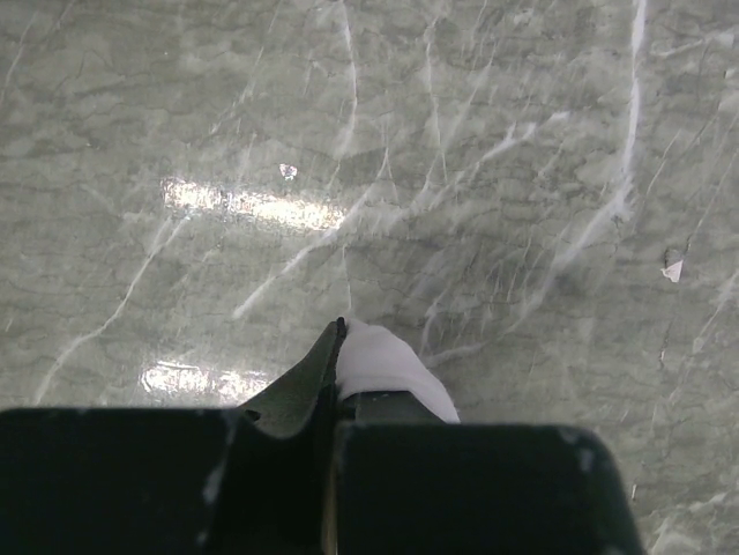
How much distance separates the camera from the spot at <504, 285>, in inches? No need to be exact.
8 in
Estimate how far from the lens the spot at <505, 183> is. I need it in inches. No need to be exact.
8 in
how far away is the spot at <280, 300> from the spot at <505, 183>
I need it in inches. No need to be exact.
4 in
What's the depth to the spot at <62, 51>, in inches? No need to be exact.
7 in
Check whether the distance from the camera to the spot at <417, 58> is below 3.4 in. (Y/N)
N
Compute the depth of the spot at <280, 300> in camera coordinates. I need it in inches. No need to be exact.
8 in
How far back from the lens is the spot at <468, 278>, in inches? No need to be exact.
8 in
